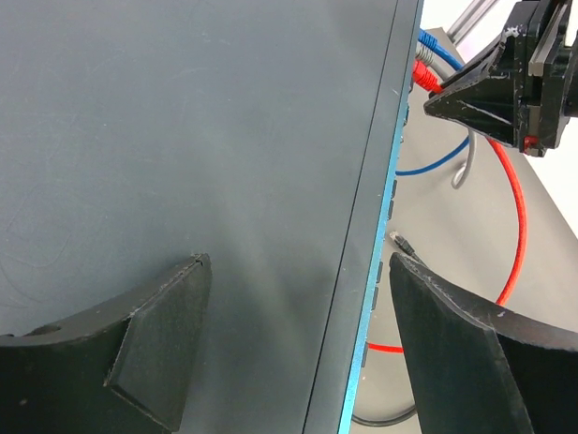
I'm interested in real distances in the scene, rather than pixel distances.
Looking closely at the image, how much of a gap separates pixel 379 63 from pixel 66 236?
0.193 m

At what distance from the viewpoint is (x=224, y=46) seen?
0.189 metres

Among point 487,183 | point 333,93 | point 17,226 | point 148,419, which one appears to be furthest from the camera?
point 487,183

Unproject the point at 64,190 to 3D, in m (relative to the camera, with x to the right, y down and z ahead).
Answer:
(-0.088, -0.010, 0.144)

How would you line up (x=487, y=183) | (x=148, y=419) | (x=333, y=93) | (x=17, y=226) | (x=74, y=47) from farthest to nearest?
(x=487, y=183)
(x=333, y=93)
(x=74, y=47)
(x=17, y=226)
(x=148, y=419)

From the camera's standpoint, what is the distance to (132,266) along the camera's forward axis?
14.4 centimetres

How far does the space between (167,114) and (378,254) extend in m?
0.121

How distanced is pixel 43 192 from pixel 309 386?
13.1 cm

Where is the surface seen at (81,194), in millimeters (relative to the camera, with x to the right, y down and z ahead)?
(-83, -9, 146)

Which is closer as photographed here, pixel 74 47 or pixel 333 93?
pixel 74 47

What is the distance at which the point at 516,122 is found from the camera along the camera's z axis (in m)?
0.235

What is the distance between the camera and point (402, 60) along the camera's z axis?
0.758ft

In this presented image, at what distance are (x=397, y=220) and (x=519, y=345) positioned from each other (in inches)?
20.36

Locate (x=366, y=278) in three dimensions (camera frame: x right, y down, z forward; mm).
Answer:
(37, 30, 175)

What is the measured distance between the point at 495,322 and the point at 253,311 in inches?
3.86

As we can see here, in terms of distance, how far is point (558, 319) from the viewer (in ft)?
1.926

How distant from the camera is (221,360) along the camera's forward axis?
0.472 ft

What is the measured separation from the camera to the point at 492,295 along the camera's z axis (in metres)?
0.563

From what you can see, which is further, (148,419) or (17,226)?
(17,226)

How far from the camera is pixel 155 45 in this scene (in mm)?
176

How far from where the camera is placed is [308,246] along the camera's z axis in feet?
0.560

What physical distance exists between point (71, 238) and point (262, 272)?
7.6 centimetres

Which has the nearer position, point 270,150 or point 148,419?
point 148,419
